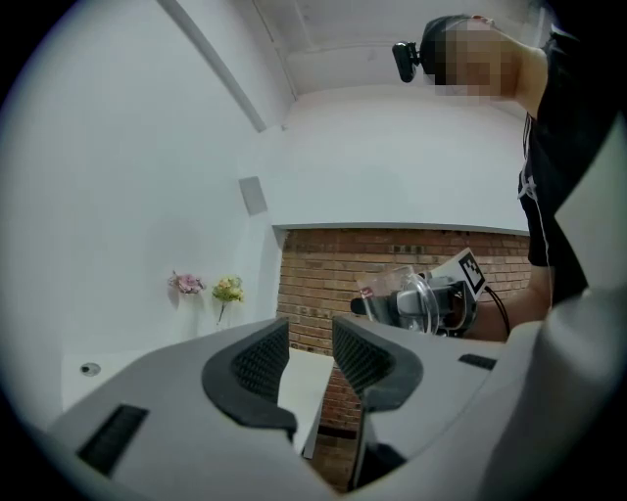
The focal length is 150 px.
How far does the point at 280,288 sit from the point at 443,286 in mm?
898

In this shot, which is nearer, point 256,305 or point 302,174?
point 256,305

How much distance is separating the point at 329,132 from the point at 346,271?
3.399ft

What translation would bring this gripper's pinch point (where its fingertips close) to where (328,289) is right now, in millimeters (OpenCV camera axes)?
(86, 183, 747)

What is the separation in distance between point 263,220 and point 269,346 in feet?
2.77

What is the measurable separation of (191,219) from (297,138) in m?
1.00

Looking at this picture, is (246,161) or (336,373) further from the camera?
(246,161)

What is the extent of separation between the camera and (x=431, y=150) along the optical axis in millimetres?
714

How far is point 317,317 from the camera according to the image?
2.729ft

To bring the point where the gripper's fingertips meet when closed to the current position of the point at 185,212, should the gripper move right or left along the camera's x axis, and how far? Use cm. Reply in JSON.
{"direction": "left", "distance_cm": 54.0}

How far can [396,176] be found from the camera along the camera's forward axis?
0.74m

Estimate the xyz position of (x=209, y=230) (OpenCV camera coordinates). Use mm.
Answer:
(-496, -92, 622)

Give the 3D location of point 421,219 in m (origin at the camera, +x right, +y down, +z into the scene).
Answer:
(0.564, -0.155, 0.658)

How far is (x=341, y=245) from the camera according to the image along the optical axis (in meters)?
0.90

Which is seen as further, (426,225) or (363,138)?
(363,138)

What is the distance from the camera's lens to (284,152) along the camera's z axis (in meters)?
0.98

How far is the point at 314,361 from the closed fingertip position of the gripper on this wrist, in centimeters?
61.4

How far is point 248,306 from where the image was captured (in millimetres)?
750

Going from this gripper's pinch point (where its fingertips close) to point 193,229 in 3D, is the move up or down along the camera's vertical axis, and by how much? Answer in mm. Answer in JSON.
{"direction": "up", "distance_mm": 141}

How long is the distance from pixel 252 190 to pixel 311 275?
62.2 cm

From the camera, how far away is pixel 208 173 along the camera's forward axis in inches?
22.83

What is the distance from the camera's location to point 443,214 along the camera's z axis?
62.7 centimetres

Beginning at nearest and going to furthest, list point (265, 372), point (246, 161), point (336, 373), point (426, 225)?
point (265, 372)
point (426, 225)
point (336, 373)
point (246, 161)

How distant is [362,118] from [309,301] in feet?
4.68

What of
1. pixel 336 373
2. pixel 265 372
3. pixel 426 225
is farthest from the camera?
pixel 336 373

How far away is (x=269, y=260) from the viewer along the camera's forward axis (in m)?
0.88

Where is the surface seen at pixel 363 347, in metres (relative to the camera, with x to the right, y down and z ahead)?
(0.030, 0.058, 0.075)
